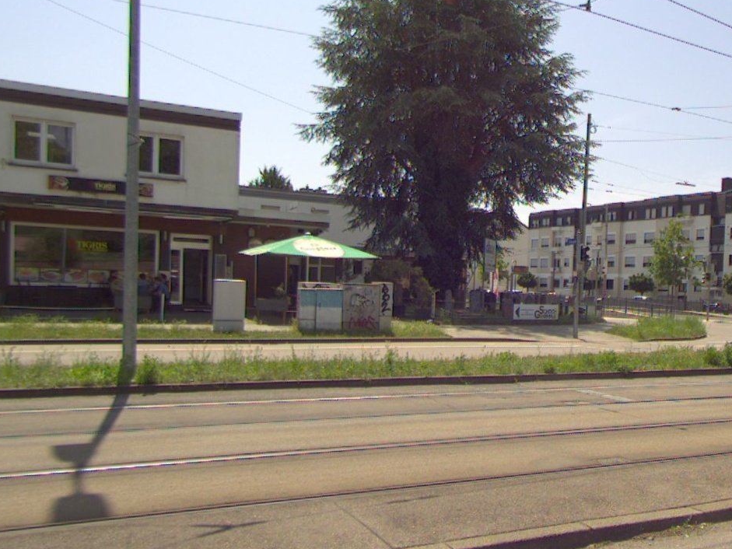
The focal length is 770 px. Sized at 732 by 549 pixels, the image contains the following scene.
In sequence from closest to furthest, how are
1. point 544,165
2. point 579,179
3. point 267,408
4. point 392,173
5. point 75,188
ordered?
point 267,408 < point 75,188 < point 544,165 < point 392,173 < point 579,179

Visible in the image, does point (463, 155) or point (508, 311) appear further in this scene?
point (463, 155)

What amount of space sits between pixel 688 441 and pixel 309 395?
474 centimetres

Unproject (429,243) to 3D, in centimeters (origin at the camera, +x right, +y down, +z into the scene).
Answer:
(299, -137, 3556)

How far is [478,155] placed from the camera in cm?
3723

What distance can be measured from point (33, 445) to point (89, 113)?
2160 cm

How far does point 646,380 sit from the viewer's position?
12290 mm

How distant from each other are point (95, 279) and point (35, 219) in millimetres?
2613

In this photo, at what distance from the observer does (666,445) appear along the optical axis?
7.11 meters

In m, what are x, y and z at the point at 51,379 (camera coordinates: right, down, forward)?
(-3.74, 1.25, 10.02)

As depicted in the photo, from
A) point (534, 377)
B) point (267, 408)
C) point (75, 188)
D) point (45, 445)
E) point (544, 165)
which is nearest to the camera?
point (45, 445)

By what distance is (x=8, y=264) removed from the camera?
27.7 m

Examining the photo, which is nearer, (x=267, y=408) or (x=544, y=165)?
(x=267, y=408)

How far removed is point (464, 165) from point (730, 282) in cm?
4577

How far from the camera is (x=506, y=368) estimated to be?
12.3 metres

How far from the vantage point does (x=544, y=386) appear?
36.6 ft

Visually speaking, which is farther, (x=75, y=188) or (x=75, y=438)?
(x=75, y=188)

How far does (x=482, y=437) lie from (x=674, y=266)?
241ft

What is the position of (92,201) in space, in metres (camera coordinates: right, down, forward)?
(-8.55, -2.19, 26.48)

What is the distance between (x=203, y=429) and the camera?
25.1 ft

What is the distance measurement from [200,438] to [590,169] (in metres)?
33.8

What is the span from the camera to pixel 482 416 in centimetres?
842

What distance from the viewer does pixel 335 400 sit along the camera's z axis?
958 cm
